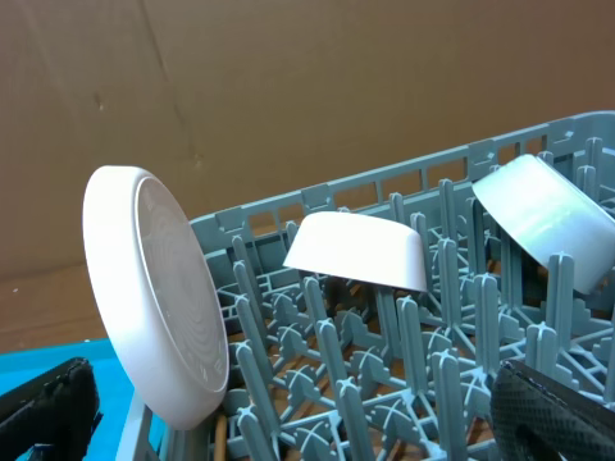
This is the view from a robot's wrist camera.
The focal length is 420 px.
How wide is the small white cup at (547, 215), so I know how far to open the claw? The small white cup at (547, 215): about 5.2 centimetres.
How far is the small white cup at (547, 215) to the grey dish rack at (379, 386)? About 16.8 centimetres, straight-line.
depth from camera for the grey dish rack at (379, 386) The camera is 30.9 centimetres from the grey dish rack at (379, 386).
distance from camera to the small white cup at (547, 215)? 27.7 centimetres.
